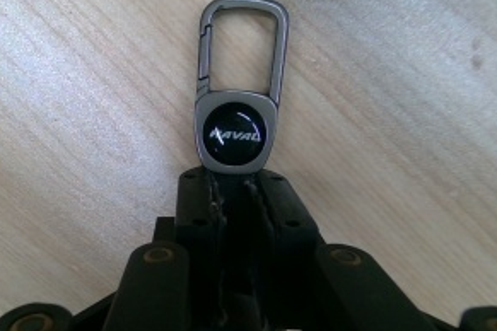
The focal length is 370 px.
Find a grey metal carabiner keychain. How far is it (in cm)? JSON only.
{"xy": [236, 113], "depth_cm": 7.7}
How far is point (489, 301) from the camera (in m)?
0.11
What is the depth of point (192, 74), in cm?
9.7
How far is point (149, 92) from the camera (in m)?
0.10
